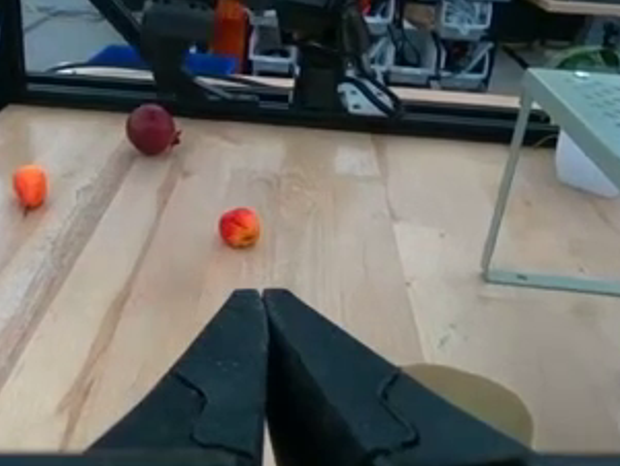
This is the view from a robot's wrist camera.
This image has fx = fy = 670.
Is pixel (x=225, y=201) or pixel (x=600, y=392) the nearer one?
Pixel (x=600, y=392).
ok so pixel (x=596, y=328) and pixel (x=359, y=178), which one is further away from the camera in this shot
Pixel (x=359, y=178).
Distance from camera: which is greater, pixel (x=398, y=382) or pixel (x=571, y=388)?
Pixel (x=571, y=388).
